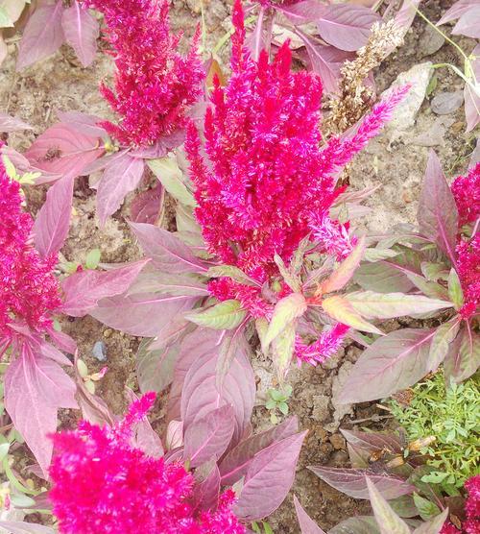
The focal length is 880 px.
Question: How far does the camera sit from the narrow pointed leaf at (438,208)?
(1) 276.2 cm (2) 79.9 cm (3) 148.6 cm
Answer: 2

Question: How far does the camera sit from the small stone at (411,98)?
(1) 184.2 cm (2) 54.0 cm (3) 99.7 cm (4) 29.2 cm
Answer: 3

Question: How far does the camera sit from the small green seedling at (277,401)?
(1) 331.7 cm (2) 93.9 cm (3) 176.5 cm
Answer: 2

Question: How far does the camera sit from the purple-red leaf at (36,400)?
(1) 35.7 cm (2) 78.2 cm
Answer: 2

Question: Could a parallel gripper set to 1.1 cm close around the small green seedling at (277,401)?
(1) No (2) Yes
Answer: 1

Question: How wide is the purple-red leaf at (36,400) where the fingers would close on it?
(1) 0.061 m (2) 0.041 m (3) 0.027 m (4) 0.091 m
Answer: 1

